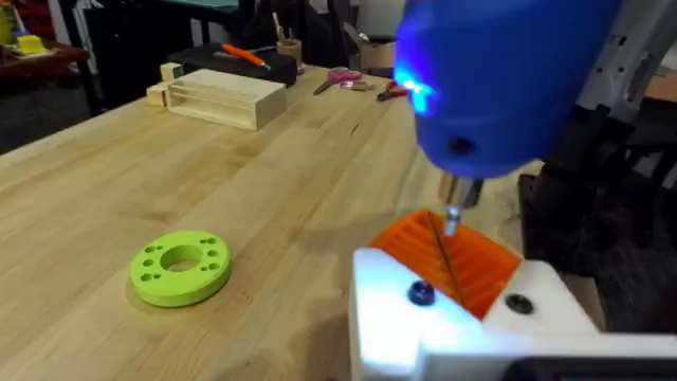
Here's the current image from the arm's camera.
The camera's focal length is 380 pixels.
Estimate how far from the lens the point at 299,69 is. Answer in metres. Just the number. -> 0.945
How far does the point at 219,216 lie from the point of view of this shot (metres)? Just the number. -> 0.456
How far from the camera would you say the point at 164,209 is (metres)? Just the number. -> 0.461
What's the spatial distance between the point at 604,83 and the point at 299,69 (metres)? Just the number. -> 0.696
